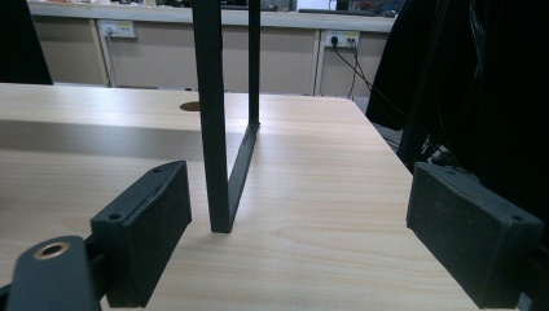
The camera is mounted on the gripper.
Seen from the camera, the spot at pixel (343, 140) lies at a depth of 10.0 in.
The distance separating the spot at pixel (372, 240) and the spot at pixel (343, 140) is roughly 4.9 in.
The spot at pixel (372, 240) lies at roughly 5.7 in from the camera.
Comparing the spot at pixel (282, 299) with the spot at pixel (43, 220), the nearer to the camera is the spot at pixel (282, 299).
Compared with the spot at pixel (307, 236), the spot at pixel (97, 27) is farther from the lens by 33.9 in.
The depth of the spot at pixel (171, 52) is 41.5 in.
